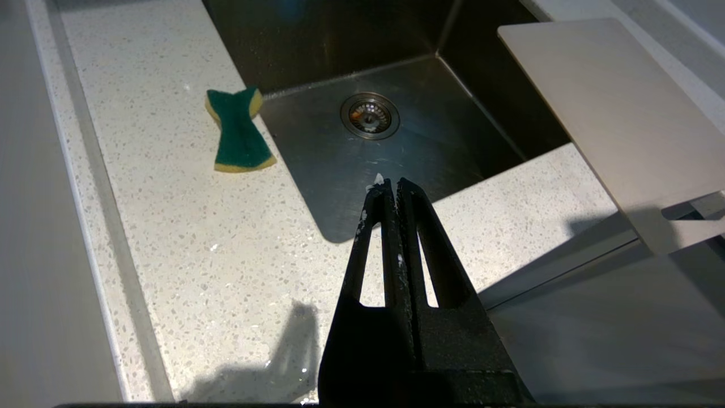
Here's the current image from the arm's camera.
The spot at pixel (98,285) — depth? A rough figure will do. 10 inches
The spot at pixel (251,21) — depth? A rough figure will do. 22 inches
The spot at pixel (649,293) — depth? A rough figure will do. 24 inches
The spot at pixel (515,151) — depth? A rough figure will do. 28 inches
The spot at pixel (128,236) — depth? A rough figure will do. 12 inches
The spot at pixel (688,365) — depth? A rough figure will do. 23 inches
